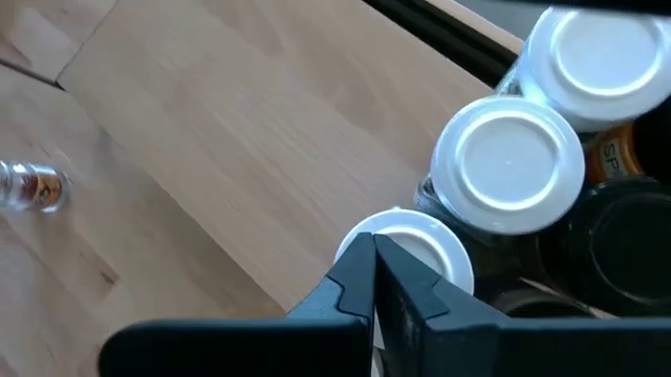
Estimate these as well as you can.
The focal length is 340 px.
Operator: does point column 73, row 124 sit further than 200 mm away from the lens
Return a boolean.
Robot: True
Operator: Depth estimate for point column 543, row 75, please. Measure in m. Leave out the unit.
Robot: 0.108
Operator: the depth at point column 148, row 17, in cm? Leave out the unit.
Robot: 27.1
